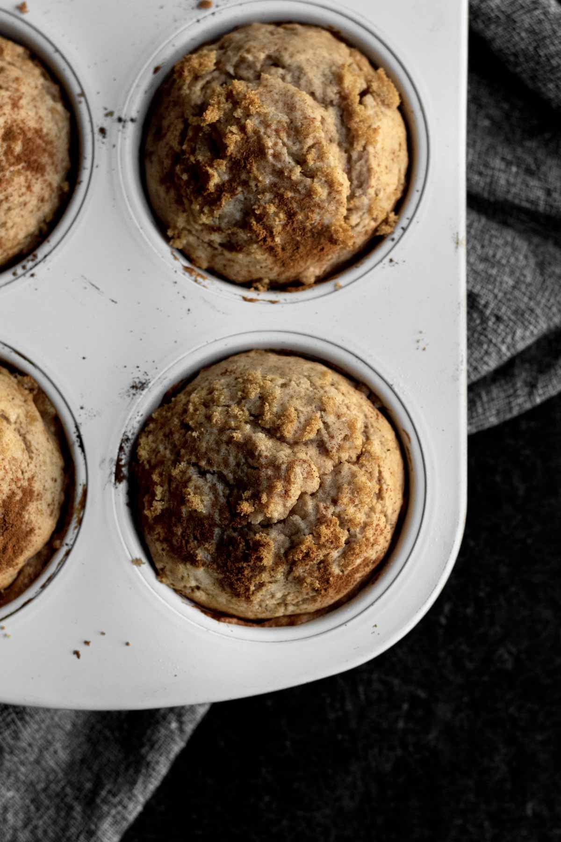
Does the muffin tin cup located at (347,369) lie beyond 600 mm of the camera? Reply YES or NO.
NO

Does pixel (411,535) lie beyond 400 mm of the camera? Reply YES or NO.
NO

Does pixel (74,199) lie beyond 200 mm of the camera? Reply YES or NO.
YES

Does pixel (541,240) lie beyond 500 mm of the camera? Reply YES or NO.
NO

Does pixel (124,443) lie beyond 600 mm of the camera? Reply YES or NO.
NO

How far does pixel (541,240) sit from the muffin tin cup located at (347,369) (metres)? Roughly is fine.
0.09 m

